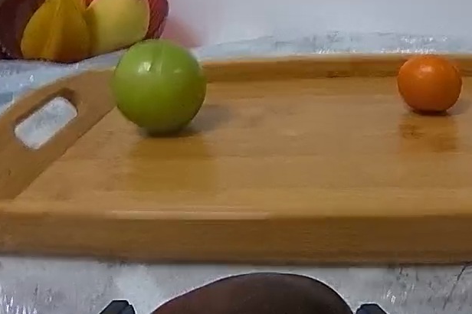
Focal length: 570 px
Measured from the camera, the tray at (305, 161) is 0.31 metres away.
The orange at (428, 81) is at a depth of 0.35 metres.
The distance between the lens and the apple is 0.34 metres.
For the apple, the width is 0.06 metres.
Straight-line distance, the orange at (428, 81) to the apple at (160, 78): 0.17 metres.
